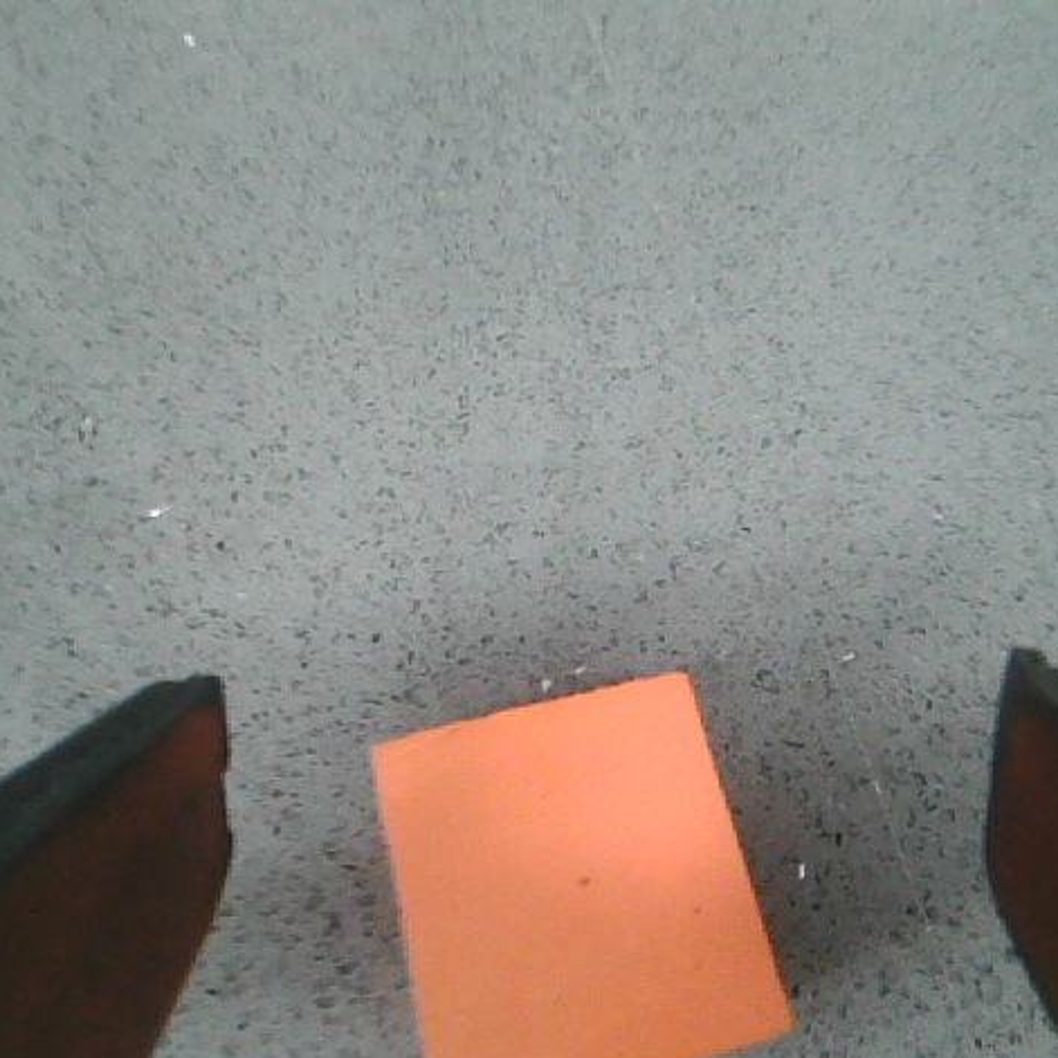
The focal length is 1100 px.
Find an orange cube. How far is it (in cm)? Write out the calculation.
Location: (587, 942)
Endpoints: (405, 930), (740, 855)
Span in the image = √((740 − 405)² + (930 − 855)²) = 343 px
True span ≈ 5.8 cm
Distance = focal length × true span / span in the image = 1100 × 5.8 / 343 = 18.6 cm
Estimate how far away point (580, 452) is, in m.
0.299
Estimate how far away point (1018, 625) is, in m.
0.289
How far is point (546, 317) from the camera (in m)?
0.319
